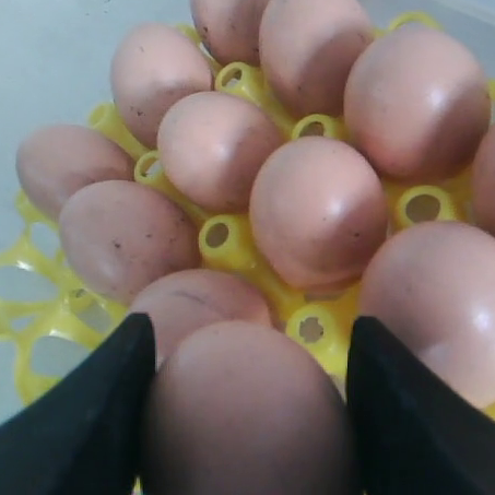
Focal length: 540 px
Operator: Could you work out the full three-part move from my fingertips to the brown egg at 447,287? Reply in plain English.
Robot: The fingertips will meet the brown egg at 447,287 after a gripper-frame move of 4.5 cm right, 1.1 cm up and 0.9 cm forward.
